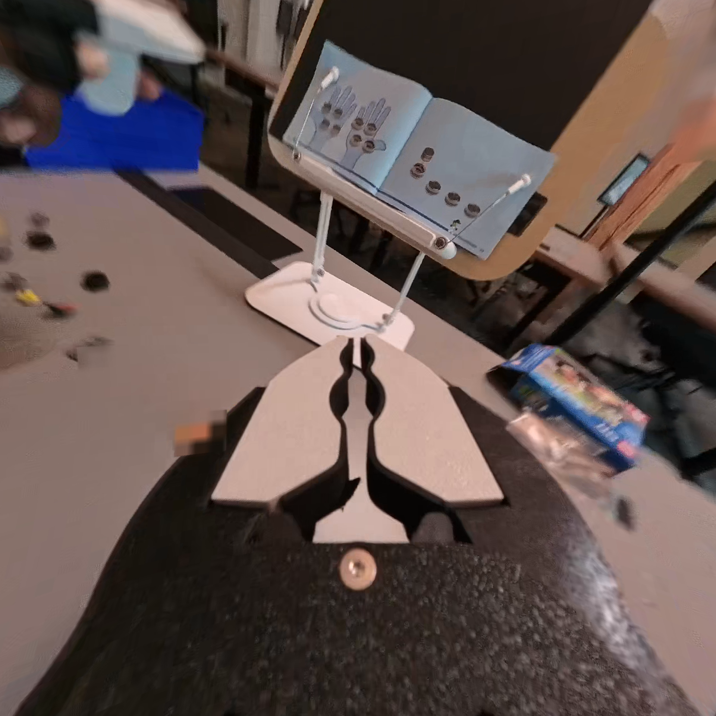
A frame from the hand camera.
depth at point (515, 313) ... 244.4cm
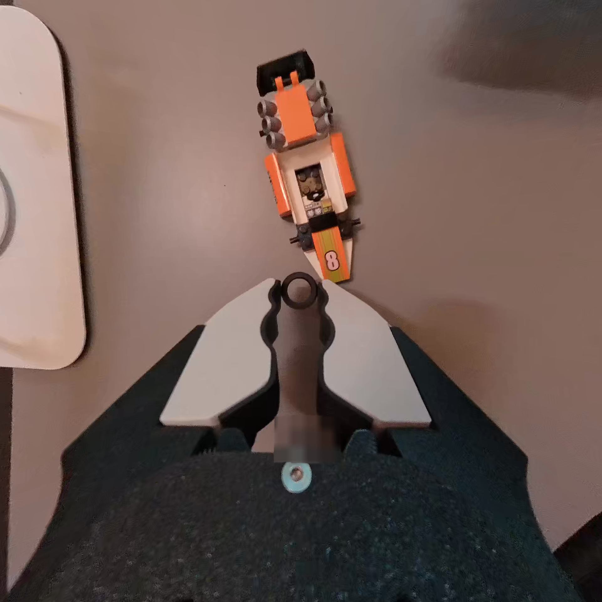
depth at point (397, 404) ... 6.7cm
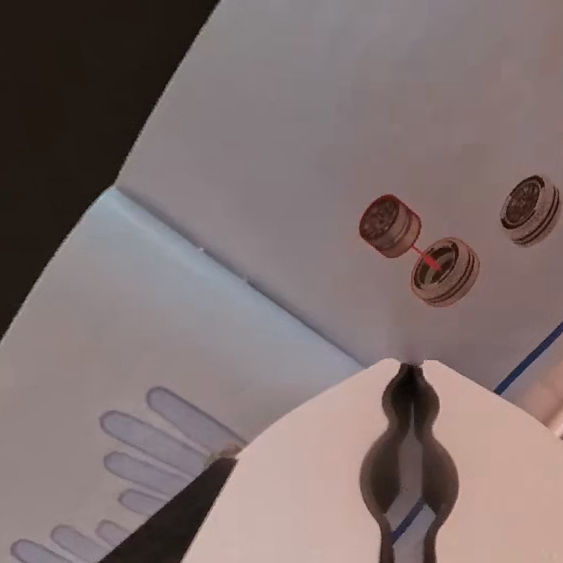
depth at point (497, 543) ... 6.9cm
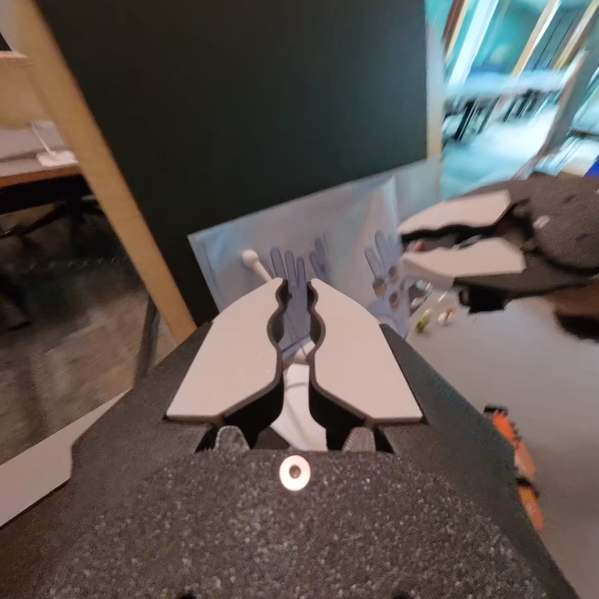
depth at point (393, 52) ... 20.6cm
